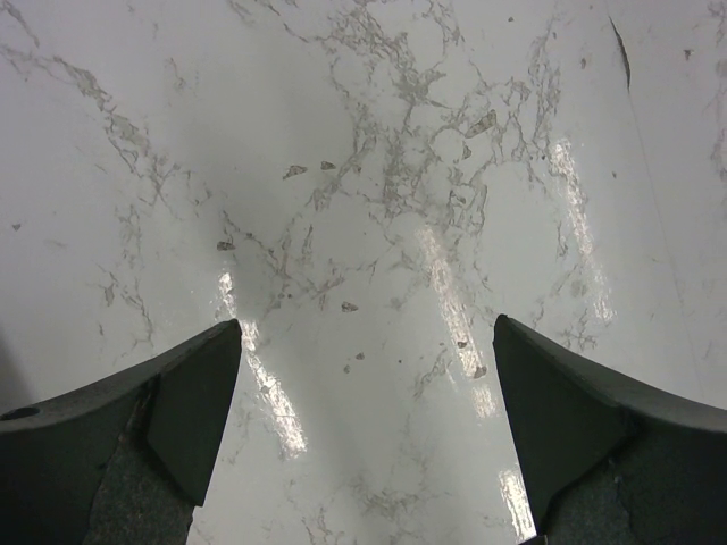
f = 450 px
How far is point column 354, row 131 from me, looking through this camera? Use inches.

Roughly 10.9 in from the viewpoint.

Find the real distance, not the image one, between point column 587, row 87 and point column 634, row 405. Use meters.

Around 0.293 m, point to point.

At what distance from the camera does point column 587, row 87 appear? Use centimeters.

Approximately 30.4 cm.

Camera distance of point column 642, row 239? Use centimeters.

That's 32.4 cm.

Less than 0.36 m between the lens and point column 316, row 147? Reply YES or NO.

YES

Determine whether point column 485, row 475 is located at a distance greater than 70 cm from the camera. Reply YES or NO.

NO

